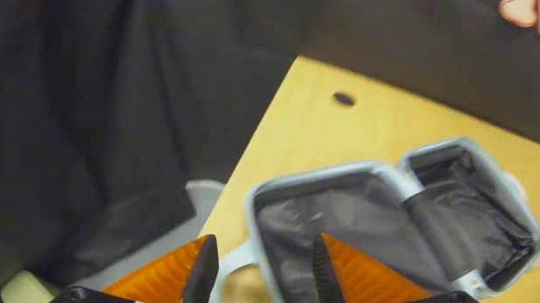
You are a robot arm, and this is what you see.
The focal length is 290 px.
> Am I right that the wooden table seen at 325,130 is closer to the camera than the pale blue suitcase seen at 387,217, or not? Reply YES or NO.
NO
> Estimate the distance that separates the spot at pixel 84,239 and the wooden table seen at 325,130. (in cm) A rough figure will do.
74
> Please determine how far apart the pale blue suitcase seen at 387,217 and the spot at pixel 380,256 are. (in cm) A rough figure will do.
6
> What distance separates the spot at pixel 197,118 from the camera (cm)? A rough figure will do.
90
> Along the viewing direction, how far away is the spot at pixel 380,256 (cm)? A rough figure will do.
29
